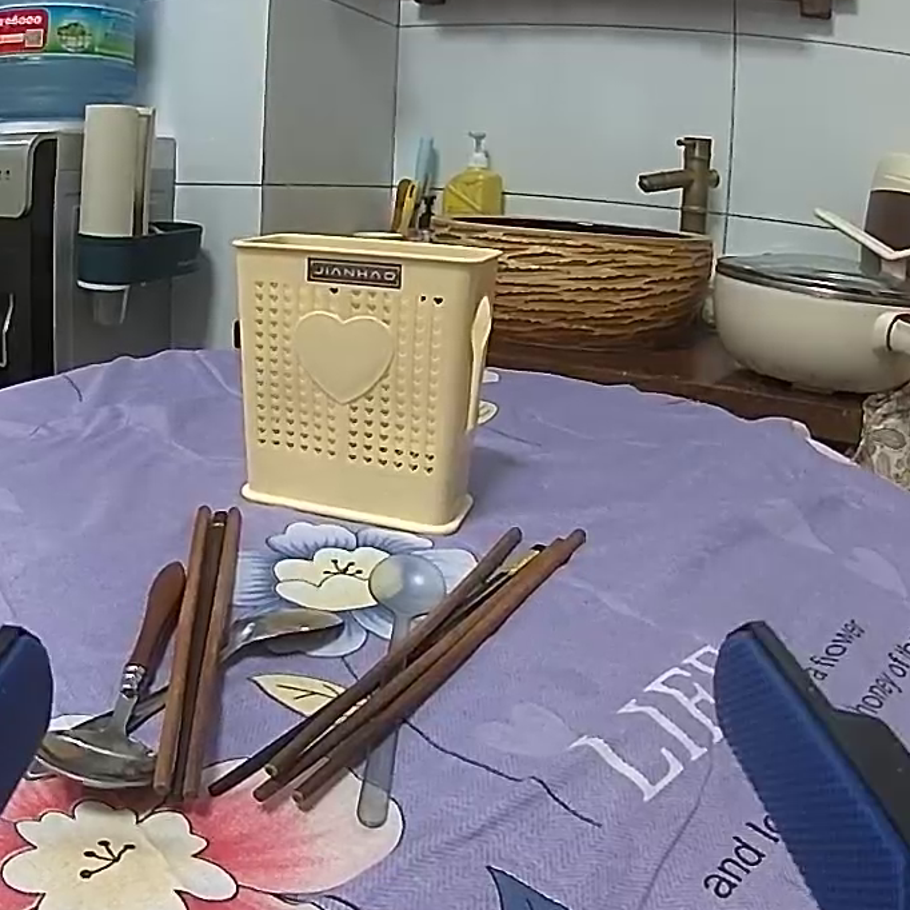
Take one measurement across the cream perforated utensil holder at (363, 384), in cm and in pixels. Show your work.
Actual size ~ 13.8 cm
Edge pixels: (241, 369), (479, 392)
Size in pixels = sqrt((479 - 241)**2 + (392 - 369)**2) = 239 px
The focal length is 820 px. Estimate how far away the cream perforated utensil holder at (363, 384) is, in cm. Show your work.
Distance = focal length * actual size / size in pixels = 820 * 13.8 / 239 = 47.3 cm
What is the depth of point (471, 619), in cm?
35.3
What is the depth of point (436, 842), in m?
0.224
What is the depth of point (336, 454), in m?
0.469
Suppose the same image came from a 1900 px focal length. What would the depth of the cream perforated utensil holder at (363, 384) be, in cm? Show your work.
Distance = focal length * actual size / size in pixels = 1900 * 13.8 / 239 = 109.7 cm
